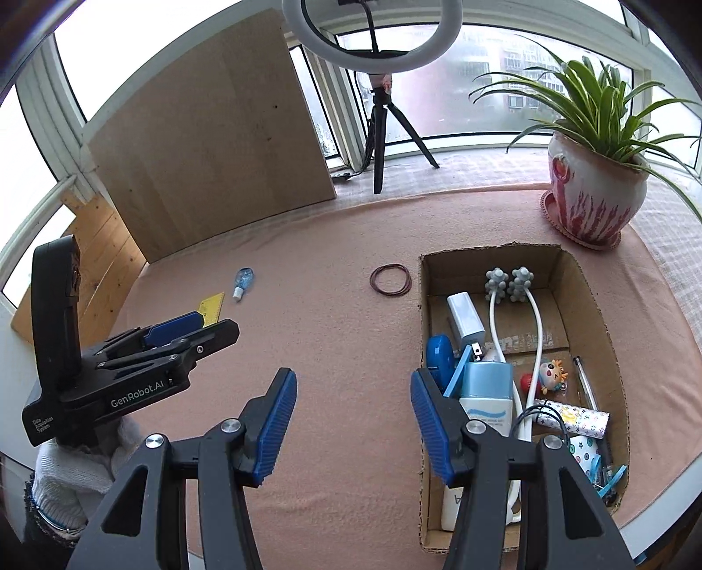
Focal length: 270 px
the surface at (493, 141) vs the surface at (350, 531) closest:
the surface at (350, 531)
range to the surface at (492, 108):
44 centimeters
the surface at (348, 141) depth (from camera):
49 centimeters
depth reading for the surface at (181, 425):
29 centimeters
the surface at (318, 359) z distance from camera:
30 centimeters
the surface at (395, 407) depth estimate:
24 centimeters
